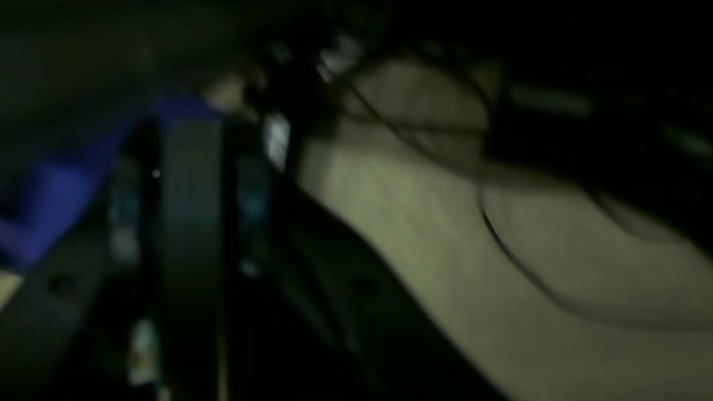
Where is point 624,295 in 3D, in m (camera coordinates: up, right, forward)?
(-0.114, 0.315, 0.939)

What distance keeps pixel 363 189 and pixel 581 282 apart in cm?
28.6

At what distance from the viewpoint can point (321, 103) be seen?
0.933m

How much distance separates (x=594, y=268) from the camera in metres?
0.939

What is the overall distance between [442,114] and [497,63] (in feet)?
0.335

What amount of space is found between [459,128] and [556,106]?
11.5cm

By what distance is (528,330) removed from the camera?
970 mm

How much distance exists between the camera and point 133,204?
89 millimetres

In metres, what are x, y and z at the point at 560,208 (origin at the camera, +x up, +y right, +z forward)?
(-0.010, 0.237, 0.926)

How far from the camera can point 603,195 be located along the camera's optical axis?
0.886m

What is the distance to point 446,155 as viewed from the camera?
92.2cm

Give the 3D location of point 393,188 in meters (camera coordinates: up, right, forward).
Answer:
(0.015, 0.043, 0.951)

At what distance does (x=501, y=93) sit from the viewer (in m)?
0.841

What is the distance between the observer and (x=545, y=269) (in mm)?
948

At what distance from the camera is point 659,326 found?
940 mm
